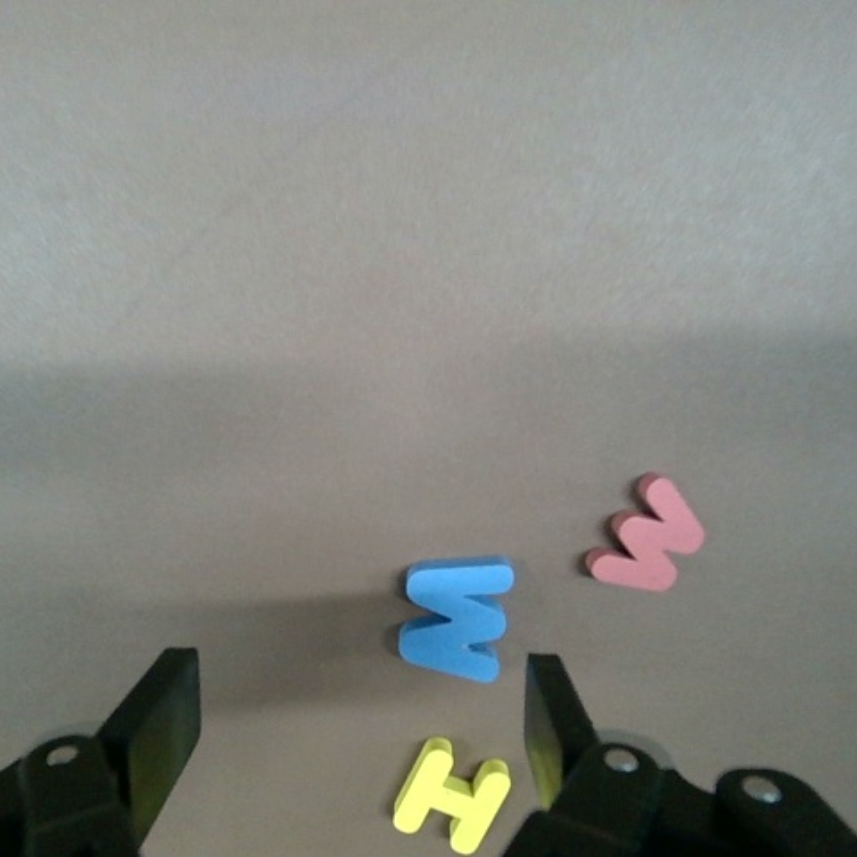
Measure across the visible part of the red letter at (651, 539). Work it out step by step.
Actual size ≈ 3.1 cm
Edges: (620, 582), (681, 499)
Size in pixels = sqrt((681 - 620)^2 + (582 - 499)^2) = 103 px
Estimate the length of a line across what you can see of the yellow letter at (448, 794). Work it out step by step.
Actual size ≈ 3.1 cm
Edges: (406, 779), (496, 813)
Size in pixels = sqrt((496 - 406)^2 + (813 - 779)^2) = 96 px
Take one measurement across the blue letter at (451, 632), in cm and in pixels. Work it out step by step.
Actual size ≈ 3.6 cm
Edges: (447, 673), (461, 559)
Size in pixels = sqrt((461 - 447)^2 + (673 - 559)^2) = 115 px
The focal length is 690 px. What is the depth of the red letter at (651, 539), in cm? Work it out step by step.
Depth = focal length * actual size / size in pixels = 690 * 3.1 / 103 = 20.8 cm
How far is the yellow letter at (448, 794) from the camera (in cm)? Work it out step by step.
Depth = focal length * actual size / size in pixels = 690 * 3.1 / 96 = 22.3 cm
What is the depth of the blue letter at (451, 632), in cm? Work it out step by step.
Depth = focal length * actual size / size in pixels = 690 * 3.6 / 115 = 21.6 cm
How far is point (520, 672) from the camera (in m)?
0.219
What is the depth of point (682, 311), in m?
0.200
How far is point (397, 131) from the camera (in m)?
0.189
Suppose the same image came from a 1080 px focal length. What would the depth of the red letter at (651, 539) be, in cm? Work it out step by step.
Depth = focal length * actual size / size in pixels = 1080 * 3.1 / 103 = 32.5 cm
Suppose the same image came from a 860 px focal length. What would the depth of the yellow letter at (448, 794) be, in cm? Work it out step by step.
Depth = focal length * actual size / size in pixels = 860 * 3.1 / 96 = 27.8 cm
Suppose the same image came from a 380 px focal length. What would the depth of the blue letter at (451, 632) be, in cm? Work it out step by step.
Depth = focal length * actual size / size in pixels = 380 * 3.6 / 115 = 11.9 cm
